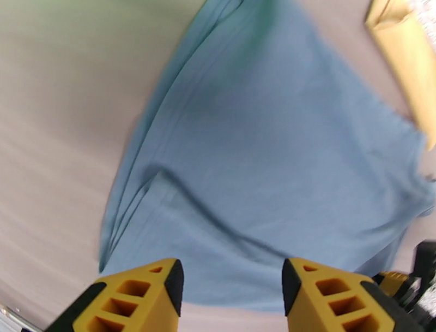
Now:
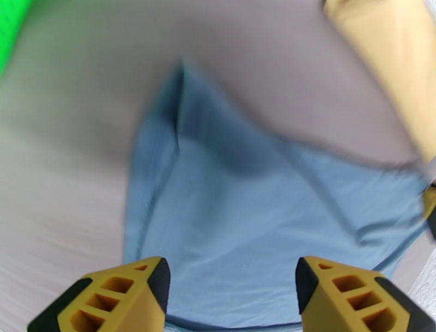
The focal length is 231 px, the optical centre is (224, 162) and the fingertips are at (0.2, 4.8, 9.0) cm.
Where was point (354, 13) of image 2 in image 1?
[382, 26]
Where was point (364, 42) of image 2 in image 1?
[388, 46]
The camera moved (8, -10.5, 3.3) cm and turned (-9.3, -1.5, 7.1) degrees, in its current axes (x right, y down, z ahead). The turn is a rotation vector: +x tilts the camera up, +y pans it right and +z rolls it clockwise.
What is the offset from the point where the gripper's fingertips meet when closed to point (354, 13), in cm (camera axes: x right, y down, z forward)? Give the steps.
In image 1: (382, 26)
Lens distortion: too large to triangulate
Depth ≈ 11.4 cm
Right of the camera ≈ 9.3 cm
Down from the camera ≈ -10.6 cm
Offset = (right, down, depth) − fingertips = (9.3, -10.6, 11.4) − (0.2, 4.8, 9.0) = (9.1, -15.4, 2.4) cm
Between the fingers? no
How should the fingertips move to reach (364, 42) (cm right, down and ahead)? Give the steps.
In image 1: (388, 46)
Lens distortion: too large to triangulate
Depth ≈ 12.7 cm
Right of the camera ≈ 10.5 cm
Down from the camera ≈ -8.9 cm
Offset = (right, down, depth) − fingertips = (10.5, -8.9, 12.7) − (0.2, 4.8, 9.0) = (10.3, -13.7, 3.7) cm
Between the fingers? no
